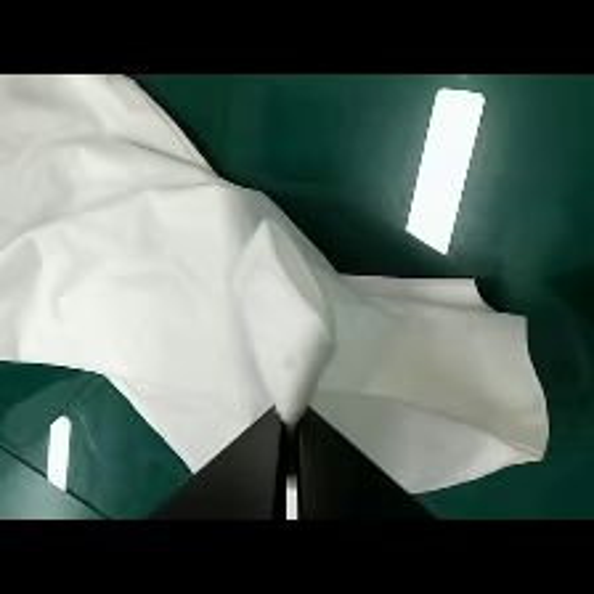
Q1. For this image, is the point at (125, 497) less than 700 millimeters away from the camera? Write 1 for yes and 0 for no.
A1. 1

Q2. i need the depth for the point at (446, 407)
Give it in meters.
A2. 0.272 meters

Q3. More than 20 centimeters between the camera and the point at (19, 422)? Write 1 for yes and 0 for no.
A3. 1

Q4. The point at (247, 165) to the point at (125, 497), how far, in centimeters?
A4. 27.1 centimeters

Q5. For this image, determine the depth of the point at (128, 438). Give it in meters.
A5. 0.454 meters

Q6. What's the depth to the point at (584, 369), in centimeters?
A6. 27.2 centimeters

